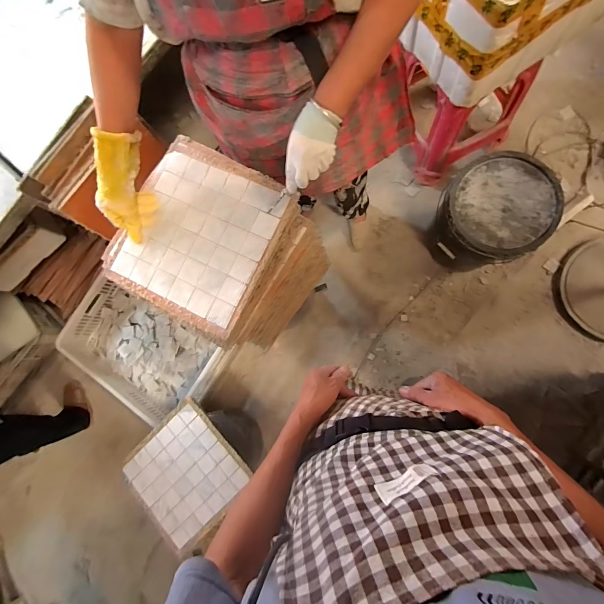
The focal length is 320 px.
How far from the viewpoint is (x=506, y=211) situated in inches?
40.12

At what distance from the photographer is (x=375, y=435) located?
16.59 inches

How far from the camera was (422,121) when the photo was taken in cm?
145.3

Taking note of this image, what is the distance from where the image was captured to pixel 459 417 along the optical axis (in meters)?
0.470

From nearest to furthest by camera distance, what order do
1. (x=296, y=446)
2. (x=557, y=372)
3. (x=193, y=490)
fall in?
(x=296, y=446)
(x=193, y=490)
(x=557, y=372)

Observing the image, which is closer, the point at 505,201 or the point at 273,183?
the point at 273,183

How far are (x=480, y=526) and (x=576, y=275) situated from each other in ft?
4.505

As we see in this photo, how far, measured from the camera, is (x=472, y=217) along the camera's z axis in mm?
1008

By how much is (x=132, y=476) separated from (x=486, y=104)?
2.043 meters

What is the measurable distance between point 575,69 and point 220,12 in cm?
178.9

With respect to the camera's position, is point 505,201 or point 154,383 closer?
point 505,201

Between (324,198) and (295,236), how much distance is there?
70.6 cm

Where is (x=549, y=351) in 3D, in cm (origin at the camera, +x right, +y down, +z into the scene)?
(96.5, 19.4, 126.6)

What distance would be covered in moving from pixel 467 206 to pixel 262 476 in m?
0.971

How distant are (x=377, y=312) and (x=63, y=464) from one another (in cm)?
164.1

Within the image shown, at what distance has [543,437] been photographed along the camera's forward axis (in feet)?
3.699

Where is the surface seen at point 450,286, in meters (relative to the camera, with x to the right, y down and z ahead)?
(0.625, -0.066, 1.370)

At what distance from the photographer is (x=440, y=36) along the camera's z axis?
2.658ft

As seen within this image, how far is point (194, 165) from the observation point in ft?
2.383

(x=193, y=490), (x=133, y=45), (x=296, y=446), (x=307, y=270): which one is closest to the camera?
(x=296, y=446)

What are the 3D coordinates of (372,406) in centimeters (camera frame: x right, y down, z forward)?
(11.2, 16.5, 51.4)

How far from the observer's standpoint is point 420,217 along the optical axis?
1.429 metres

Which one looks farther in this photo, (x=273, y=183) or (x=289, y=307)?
(x=289, y=307)
